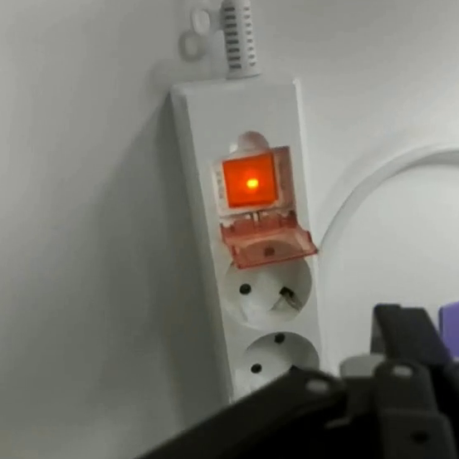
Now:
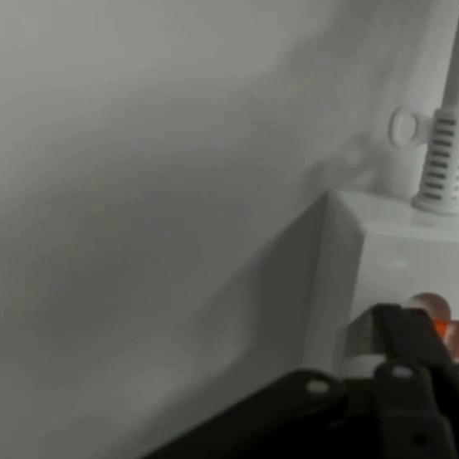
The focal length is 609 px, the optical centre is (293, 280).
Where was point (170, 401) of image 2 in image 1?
[158, 325]
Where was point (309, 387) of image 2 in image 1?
on the gripper
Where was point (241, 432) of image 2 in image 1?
on the gripper
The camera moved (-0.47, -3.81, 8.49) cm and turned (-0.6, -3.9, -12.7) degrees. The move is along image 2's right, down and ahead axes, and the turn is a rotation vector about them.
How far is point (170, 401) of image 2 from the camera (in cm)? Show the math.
Same point in image 1: (158, 325)
Lens distortion: small
With the camera's turn undone = (158, 325) rotated by (0.6, 3.9, 12.7) degrees = (195, 292)
Disparity in y = 292 − 401 = -109 px
Pixels from centre = 292 − 280 = 12 px
Depth = (focal length × move down − pixels from centre × move ahead) / disparity = (609 × (-3.81) − 12 × 8.49) / (-109) = (-2320.29 − 101.88) / (-109) = -2422.17 / (-109) = 22.2 cm
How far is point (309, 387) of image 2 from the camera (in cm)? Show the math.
Same point in image 1: it moves with the camera, so can't triangulate
Depth by eye ≈ 11.9 cm
